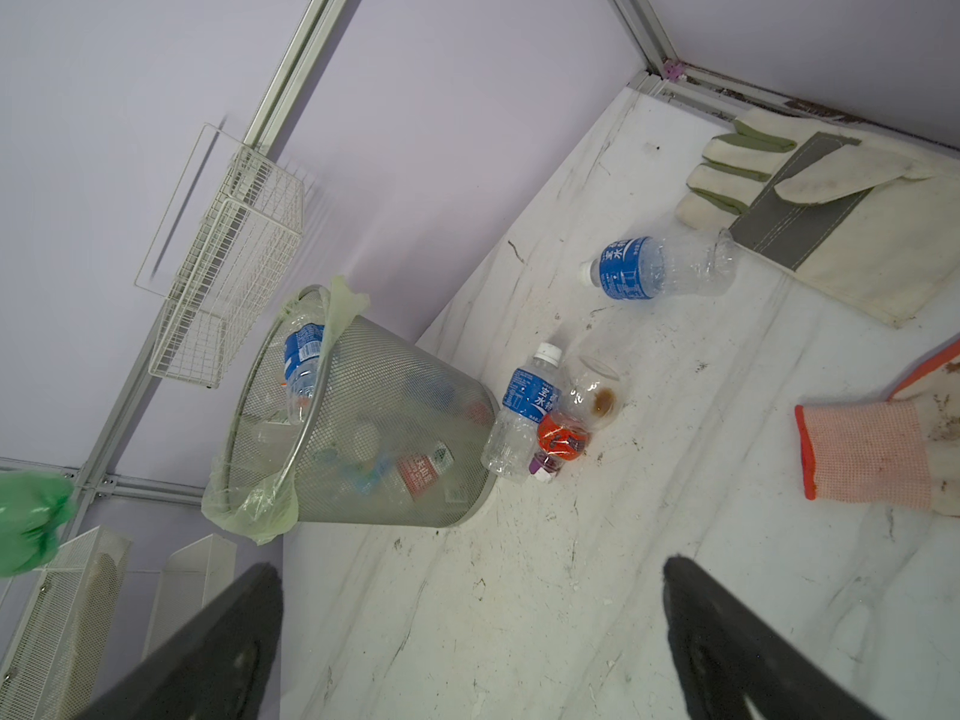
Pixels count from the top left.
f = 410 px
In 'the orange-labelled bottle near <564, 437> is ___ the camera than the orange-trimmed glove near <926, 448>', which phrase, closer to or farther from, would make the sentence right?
Farther from
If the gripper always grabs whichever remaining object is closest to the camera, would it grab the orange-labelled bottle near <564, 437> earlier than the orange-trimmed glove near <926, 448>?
No
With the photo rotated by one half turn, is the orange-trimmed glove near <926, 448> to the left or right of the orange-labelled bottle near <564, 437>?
Left
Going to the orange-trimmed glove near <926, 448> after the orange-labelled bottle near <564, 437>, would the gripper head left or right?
Right
